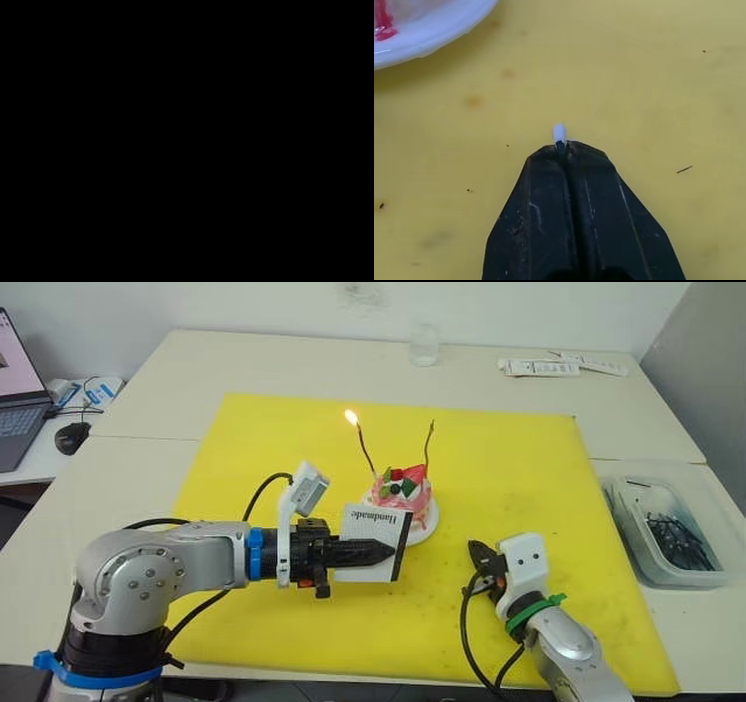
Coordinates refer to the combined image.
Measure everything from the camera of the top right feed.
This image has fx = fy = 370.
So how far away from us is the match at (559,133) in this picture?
4.4 inches.
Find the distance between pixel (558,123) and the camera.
4.6 inches.
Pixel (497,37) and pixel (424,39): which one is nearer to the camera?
Pixel (424,39).
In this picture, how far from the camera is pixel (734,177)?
4.2 inches.
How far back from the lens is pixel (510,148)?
4.3 inches.
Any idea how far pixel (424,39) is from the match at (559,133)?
2.3 inches.
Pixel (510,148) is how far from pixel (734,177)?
2.5 inches.
